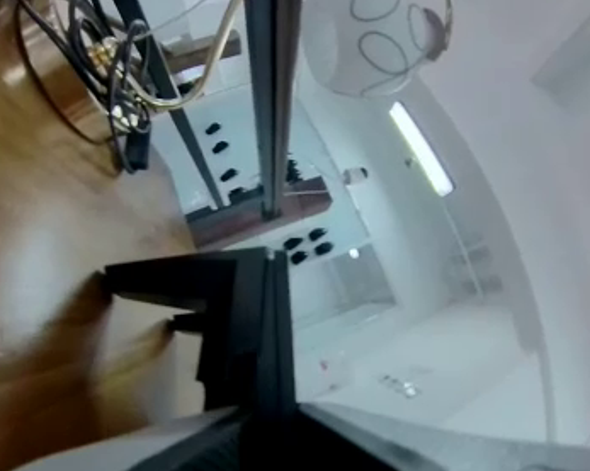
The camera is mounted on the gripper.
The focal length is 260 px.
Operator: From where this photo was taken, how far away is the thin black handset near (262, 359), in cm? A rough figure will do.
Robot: Seen from the camera, the thin black handset near (262, 359) lies at a depth of 10 centimetres.
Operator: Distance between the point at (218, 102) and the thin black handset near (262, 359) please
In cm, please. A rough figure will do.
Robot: The Euclidean distance from the point at (218, 102) to the thin black handset near (262, 359) measures 480 centimetres.
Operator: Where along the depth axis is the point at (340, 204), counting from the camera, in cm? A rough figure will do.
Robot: In camera coordinates, the point at (340, 204) has a depth of 385 centimetres.
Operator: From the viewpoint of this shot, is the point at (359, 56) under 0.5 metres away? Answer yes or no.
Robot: yes
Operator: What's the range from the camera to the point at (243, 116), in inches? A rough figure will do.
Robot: The point at (243, 116) appears at a camera distance of 161 inches.
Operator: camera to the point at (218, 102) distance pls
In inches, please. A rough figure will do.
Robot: Relative to the camera, the point at (218, 102) sits at a depth of 162 inches.
